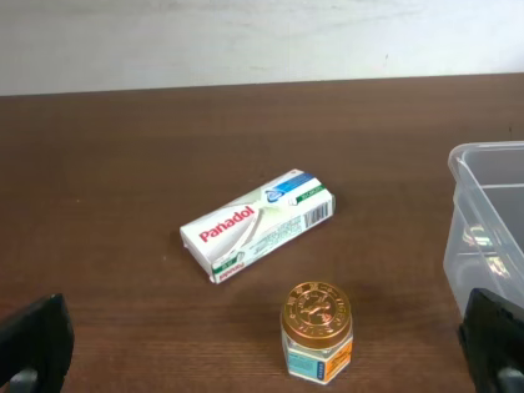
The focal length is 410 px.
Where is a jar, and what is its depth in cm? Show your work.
Pixel: (317, 313)
Edge pixels: (282, 333), (352, 333)
Size in the image = 352 - 282 = 70 px
Real size ≈ 3.8 cm
Distance from the camera = focal length × real size / size in the image = 410 × 3.8 / 70 = 22.3 cm
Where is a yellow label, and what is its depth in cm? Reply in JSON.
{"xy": [339, 359], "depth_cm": 23.3}
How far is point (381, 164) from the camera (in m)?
0.428
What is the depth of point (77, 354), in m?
0.266
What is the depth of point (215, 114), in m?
0.548
